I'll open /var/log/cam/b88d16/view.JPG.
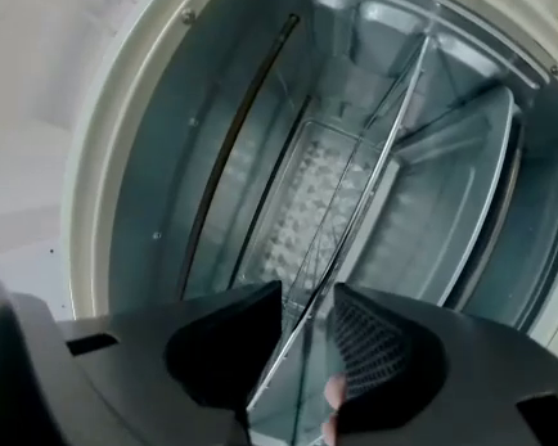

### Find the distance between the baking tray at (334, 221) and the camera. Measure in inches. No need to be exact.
11 inches

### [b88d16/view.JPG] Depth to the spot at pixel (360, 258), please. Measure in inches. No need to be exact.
10 inches

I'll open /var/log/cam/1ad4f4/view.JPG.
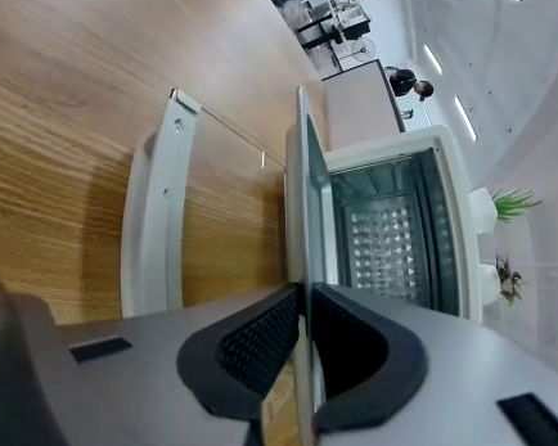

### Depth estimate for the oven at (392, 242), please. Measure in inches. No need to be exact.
17 inches

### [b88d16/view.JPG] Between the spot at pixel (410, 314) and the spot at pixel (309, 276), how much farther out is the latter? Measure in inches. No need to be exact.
9 inches

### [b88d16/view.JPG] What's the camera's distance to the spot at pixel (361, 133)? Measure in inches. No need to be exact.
9 inches

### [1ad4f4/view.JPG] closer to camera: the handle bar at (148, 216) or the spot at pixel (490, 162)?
the handle bar at (148, 216)

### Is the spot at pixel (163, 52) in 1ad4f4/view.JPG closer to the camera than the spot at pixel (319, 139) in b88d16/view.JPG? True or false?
true

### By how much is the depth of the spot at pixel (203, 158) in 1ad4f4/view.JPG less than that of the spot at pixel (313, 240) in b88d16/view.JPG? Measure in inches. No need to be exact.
3 inches

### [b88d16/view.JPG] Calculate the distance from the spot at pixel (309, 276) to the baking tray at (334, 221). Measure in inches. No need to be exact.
4 inches

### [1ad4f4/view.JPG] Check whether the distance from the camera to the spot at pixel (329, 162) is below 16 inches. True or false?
true

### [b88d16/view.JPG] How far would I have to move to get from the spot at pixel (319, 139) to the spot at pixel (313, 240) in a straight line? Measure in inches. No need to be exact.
6 inches

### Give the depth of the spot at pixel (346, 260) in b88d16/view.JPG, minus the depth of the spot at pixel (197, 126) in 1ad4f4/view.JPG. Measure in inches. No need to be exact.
3 inches

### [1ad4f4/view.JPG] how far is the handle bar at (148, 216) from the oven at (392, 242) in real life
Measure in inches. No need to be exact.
19 inches

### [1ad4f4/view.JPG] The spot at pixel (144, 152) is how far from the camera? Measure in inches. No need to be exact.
6 inches

